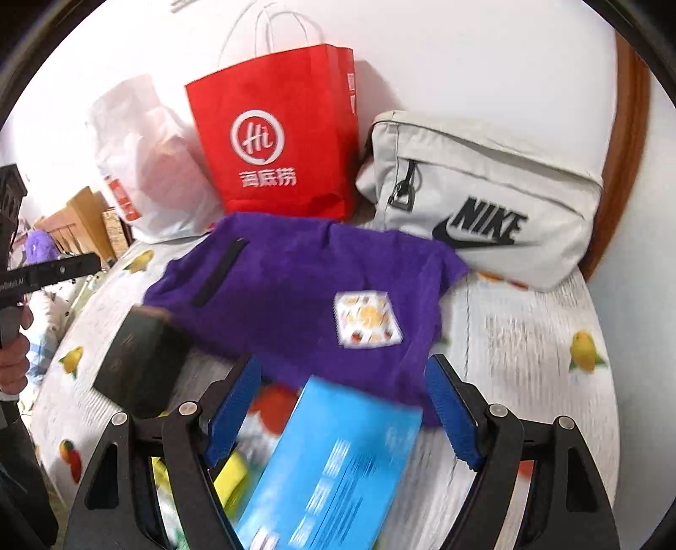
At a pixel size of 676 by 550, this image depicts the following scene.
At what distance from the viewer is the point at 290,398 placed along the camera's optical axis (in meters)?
0.228

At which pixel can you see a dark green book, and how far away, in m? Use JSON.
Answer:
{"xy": [141, 360], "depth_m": 0.192}

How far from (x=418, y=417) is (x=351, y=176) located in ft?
1.070

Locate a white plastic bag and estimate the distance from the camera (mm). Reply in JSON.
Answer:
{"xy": [143, 169], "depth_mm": 289}

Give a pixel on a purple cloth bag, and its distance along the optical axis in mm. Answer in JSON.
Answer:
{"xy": [295, 296], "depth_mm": 306}

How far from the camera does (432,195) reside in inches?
11.02

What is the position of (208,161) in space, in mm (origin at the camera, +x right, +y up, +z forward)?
(-218, 205, 348)

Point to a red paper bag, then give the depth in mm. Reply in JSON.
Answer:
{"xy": [278, 140], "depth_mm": 301}

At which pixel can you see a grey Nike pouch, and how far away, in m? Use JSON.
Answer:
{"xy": [485, 198], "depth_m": 0.254}

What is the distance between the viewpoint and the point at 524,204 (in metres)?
0.240

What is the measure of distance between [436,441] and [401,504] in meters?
0.064

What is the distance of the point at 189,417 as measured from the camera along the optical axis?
0.063 metres

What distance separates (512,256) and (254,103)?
0.381 m

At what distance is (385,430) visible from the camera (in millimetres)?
151

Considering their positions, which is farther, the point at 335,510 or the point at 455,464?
the point at 455,464

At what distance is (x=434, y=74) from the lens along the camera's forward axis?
0.278 m

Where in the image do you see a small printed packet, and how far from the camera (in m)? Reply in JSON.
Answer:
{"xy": [366, 319], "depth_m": 0.271}

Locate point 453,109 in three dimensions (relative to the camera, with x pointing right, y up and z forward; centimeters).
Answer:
(17.2, 27.9, 31.2)

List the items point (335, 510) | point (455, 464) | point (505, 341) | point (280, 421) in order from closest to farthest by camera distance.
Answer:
point (335, 510), point (455, 464), point (280, 421), point (505, 341)

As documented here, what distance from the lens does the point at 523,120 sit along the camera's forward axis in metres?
0.282

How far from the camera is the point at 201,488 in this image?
1.59 inches

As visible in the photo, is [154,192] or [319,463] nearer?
[319,463]

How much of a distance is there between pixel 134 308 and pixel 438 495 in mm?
368
